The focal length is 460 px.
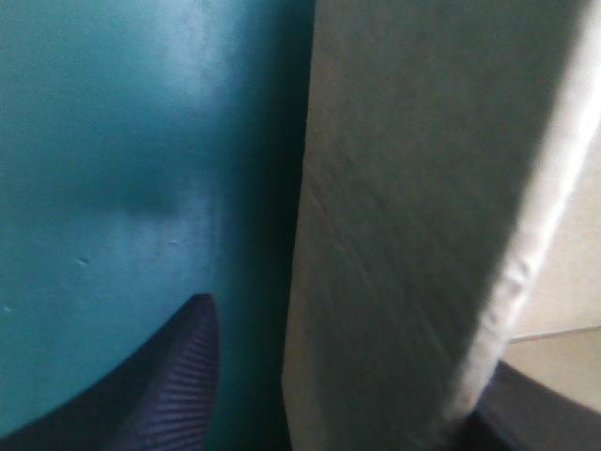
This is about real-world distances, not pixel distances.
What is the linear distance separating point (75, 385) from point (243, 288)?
7.7 centimetres

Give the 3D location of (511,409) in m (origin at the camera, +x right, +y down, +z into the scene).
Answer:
(0.030, 0.029, 0.066)

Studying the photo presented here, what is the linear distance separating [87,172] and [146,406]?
0.110 metres

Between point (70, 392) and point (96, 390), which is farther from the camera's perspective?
point (70, 392)

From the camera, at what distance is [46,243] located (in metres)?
0.165

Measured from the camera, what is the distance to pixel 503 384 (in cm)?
7.4

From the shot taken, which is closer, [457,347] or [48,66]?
[457,347]

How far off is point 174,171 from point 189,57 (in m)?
0.040

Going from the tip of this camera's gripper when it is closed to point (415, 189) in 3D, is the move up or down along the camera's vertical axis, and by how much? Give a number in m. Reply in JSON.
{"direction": "up", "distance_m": 0.034}

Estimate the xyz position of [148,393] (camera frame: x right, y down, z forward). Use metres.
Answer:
(-0.023, 0.030, 0.074)

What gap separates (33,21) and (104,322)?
110mm

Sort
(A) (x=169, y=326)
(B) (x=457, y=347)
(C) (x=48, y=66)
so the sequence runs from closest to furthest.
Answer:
(B) (x=457, y=347), (A) (x=169, y=326), (C) (x=48, y=66)

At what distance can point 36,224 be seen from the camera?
16.1 cm

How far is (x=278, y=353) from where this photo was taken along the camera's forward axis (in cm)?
21.7

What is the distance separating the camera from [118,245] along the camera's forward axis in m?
0.173

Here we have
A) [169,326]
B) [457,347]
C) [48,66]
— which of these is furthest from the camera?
[48,66]

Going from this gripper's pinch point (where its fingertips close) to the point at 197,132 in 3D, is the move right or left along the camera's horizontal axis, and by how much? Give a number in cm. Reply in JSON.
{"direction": "left", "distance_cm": 3.7}

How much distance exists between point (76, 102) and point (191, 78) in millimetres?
37

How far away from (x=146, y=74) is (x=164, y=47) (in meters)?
0.011

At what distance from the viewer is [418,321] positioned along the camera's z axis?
7.3 centimetres

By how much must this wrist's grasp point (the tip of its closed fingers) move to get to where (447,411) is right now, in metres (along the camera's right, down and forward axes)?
(0.020, -0.002, -0.053)

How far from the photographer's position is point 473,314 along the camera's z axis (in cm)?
6.0

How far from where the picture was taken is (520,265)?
0.055 meters

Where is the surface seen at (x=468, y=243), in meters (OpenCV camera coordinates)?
(0.022, 0.005, 0.061)

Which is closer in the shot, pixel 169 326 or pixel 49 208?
pixel 169 326

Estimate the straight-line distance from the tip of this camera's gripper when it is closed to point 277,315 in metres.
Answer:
0.091

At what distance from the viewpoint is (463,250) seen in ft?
0.204
